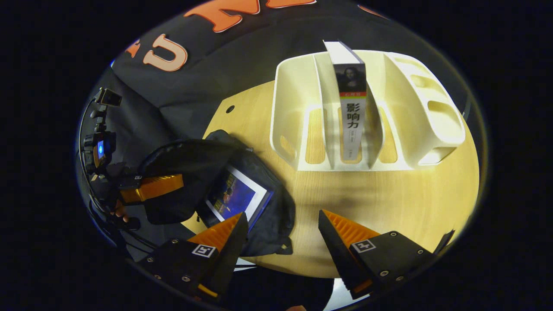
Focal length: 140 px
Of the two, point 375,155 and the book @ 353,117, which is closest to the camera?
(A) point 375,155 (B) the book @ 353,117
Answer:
B
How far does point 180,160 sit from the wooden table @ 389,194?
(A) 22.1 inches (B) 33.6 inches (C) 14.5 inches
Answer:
C
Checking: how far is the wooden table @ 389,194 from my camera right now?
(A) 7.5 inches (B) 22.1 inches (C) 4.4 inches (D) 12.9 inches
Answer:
A
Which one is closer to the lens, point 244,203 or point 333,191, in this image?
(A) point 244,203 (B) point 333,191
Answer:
B
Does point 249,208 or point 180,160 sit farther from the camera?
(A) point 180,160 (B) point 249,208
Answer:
B
